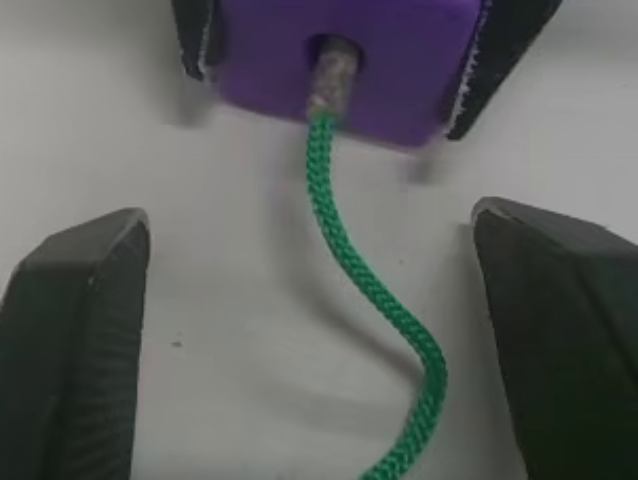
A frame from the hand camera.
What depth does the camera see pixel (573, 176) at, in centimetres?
10.9 cm
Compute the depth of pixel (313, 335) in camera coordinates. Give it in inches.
3.7 in
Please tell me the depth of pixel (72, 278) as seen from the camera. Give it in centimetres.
7.0 cm
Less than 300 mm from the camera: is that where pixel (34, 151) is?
Yes
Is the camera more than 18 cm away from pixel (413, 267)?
No
